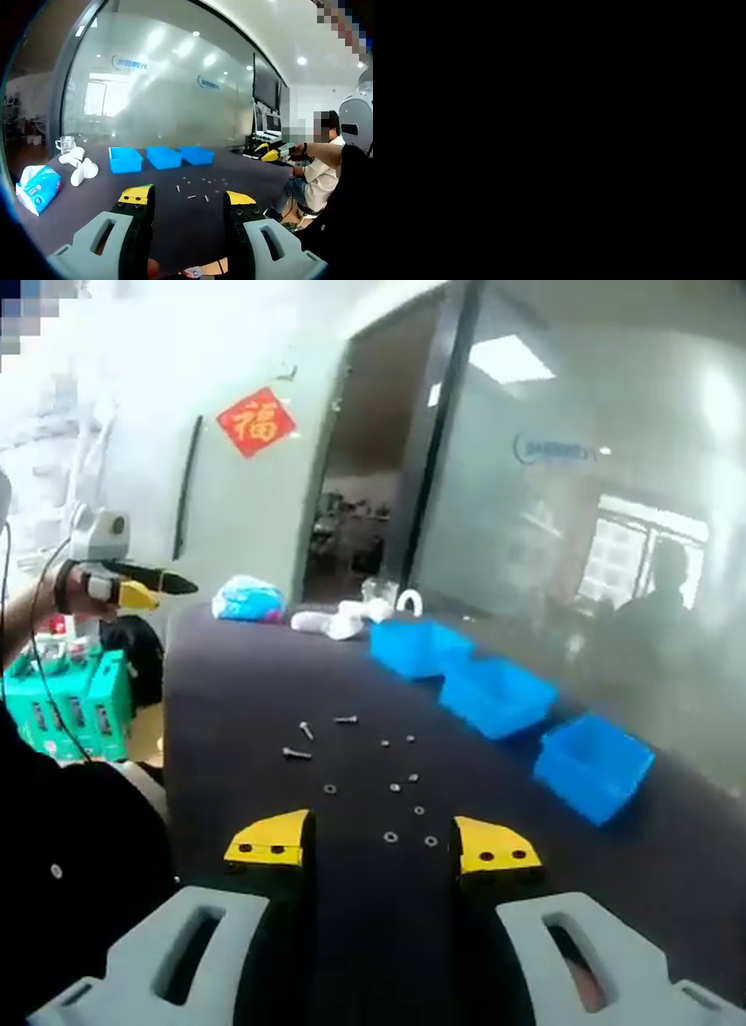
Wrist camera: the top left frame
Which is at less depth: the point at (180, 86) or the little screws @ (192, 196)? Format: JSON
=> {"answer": "little screws @ (192, 196)"}
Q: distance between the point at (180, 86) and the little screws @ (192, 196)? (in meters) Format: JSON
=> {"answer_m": 0.744}
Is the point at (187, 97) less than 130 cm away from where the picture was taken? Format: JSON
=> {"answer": true}
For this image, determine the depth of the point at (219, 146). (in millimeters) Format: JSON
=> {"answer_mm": 1076}
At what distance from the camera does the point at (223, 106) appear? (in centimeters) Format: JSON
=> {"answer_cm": 110.0}
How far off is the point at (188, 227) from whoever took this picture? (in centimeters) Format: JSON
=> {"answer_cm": 18.7}
